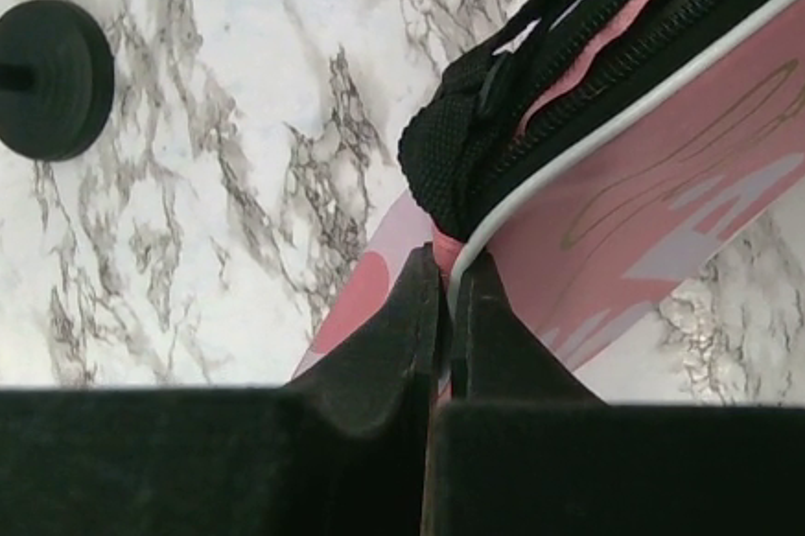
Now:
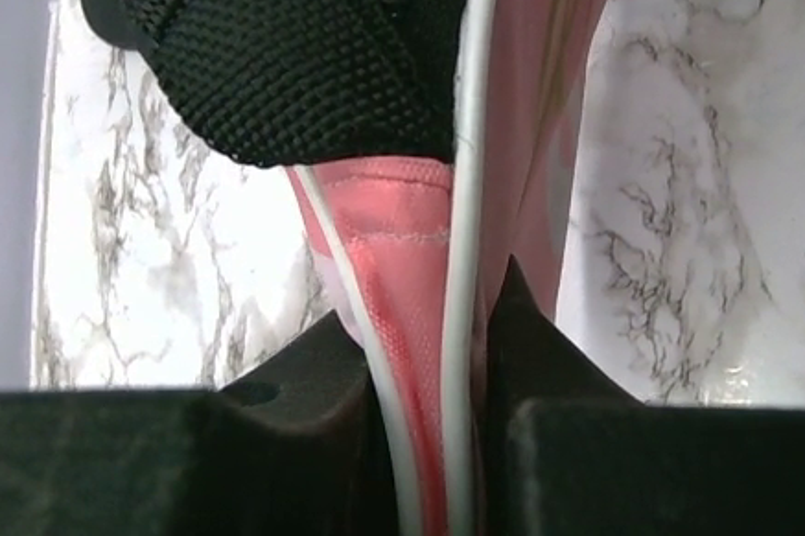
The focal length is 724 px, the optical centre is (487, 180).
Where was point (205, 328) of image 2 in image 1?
hidden
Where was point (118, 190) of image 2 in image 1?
[76, 319]
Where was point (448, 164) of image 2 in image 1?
moved
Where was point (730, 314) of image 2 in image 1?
[795, 352]
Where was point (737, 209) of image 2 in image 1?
[784, 243]
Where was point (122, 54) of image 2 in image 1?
[48, 167]
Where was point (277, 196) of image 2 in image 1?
[268, 306]
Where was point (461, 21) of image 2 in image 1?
moved
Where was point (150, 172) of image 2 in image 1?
[109, 293]
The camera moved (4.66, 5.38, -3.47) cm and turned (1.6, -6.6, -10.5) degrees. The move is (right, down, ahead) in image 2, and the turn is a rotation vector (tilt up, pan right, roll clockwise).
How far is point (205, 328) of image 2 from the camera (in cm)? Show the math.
Match in image 1: hidden, so can't triangulate
Estimated depth ≈ 50.9 cm
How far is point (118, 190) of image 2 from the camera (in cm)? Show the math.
Match in image 1: (76, 319)
Lens distortion: small
Corrected for the turn = (76, 319) rotated by (-1.6, 6.6, 10.5) degrees = (159, 265)
Shift in y = 265 - 190 = 75 px
Pixels from centre = 265 - 180 = 85 px
Depth = (focal length * move down - pixels from centre * move ahead) / shift = (724 * 5.38 - 85 * (-3.47)) / 75 = (3895.12 - (-294.95)) / 75 = 4190.07 / 75 = 55.9 cm
